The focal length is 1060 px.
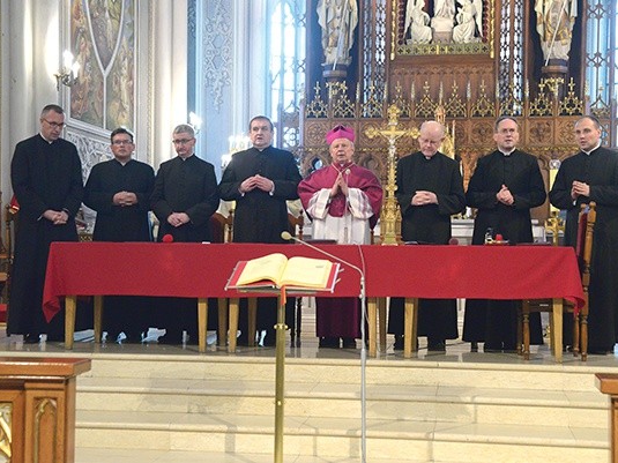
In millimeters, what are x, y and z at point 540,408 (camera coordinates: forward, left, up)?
(6866, -1497, -1145)

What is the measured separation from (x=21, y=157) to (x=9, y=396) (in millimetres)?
4749

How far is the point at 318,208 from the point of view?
8649 millimetres

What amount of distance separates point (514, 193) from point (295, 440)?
3.36 m

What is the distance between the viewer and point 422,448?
21.1 feet

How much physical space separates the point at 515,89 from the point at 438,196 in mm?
11778

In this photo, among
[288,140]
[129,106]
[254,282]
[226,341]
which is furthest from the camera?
[288,140]

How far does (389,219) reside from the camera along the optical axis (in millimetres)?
8810

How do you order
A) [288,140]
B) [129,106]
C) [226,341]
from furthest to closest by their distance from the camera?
[288,140], [129,106], [226,341]

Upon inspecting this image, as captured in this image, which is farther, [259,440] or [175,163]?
[175,163]

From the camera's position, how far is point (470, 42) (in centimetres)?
2007

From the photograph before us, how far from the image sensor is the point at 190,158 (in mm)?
9157

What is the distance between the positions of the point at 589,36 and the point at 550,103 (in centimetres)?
300

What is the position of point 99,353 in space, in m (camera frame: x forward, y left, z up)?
(7.86, 1.55, -0.91)

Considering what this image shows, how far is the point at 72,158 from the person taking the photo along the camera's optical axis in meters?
9.00

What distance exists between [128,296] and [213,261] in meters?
1.31

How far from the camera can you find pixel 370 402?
23.1ft

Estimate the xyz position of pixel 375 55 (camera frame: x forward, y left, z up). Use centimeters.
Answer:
(2059, -130, 341)

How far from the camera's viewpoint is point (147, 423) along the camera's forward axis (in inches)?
266

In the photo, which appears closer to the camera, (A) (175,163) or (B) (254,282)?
(B) (254,282)

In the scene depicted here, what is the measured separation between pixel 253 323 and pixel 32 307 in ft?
6.11

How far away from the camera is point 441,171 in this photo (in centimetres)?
892
